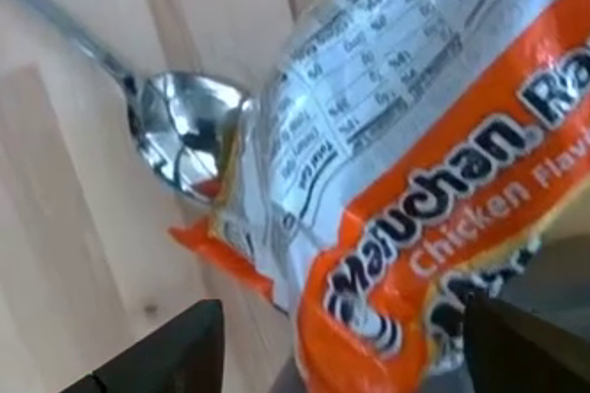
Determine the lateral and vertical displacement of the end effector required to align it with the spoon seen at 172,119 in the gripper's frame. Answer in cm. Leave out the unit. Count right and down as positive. -5.3, -2.3
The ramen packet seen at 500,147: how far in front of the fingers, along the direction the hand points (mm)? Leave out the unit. 6
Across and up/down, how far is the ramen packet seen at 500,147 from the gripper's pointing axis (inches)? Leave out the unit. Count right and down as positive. 1.0, -1.3
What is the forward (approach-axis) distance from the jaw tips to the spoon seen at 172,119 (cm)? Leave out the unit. 9.5
